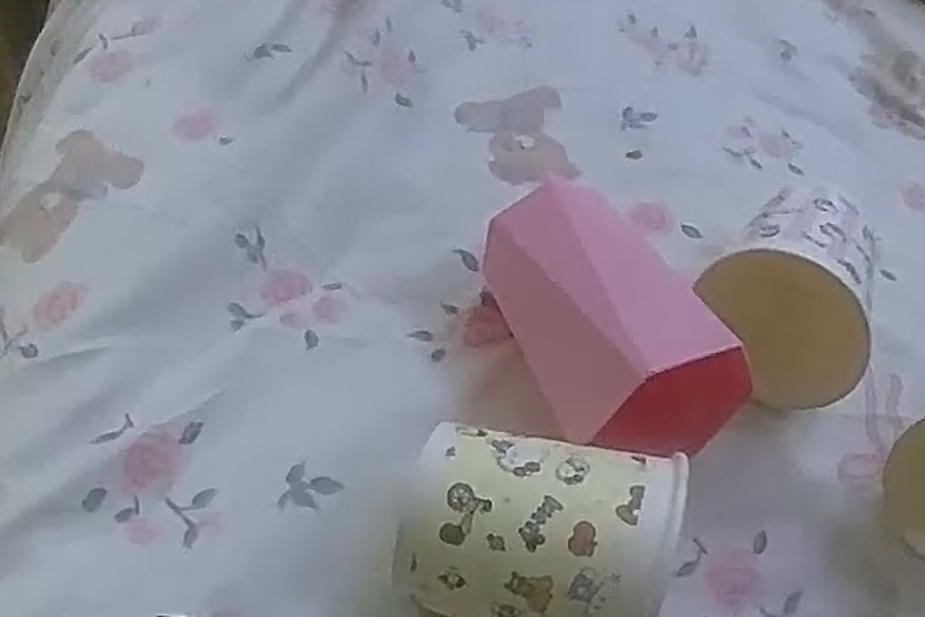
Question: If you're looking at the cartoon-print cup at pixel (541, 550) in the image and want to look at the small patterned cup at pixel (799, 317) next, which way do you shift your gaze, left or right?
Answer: right

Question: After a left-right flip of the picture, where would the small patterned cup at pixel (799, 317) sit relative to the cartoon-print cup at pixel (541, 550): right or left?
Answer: left

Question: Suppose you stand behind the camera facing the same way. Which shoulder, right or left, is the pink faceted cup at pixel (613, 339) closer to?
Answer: right

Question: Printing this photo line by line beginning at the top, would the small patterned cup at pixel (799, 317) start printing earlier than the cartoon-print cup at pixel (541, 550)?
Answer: yes

